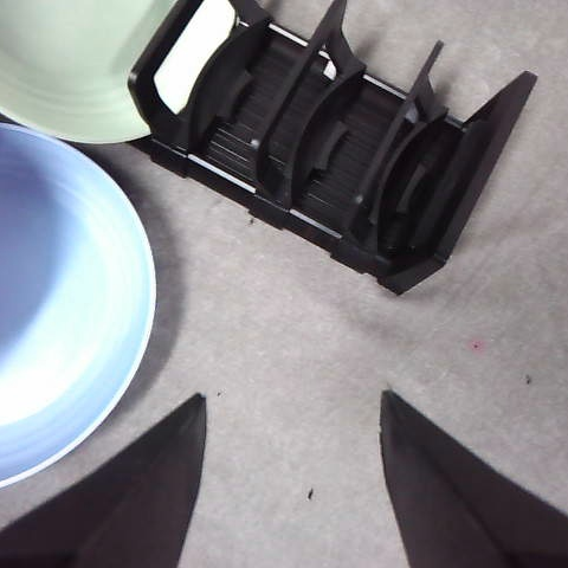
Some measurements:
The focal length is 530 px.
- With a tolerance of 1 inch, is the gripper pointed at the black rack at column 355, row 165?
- no
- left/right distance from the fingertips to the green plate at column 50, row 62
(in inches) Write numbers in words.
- five inches to the left
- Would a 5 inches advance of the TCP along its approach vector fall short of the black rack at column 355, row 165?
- yes
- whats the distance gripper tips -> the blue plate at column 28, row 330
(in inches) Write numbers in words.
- nine inches
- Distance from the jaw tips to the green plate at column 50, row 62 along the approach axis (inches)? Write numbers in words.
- eight inches
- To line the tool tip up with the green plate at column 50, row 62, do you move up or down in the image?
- up
